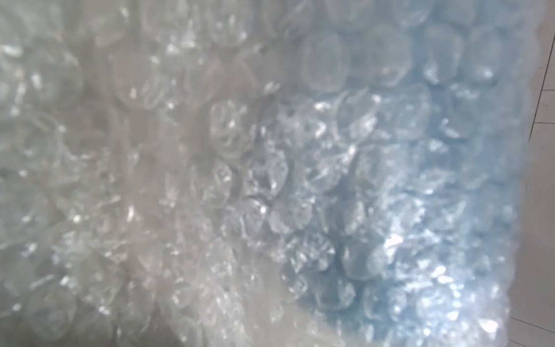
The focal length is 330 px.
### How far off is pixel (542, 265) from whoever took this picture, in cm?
Approximately 49.0 cm.

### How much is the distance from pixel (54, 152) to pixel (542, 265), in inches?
About 24.0 in, straight-line.

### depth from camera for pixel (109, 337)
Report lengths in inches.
Maybe 2.7 in.

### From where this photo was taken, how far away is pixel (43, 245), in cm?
5.7 cm or so.

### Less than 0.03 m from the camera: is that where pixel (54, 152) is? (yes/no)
No

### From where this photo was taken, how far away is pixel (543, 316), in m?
About 0.508 m.

